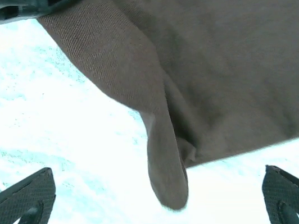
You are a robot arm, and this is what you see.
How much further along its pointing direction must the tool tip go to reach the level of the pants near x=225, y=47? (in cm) 11.7 cm
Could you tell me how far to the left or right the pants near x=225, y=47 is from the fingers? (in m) right by 0.058 m
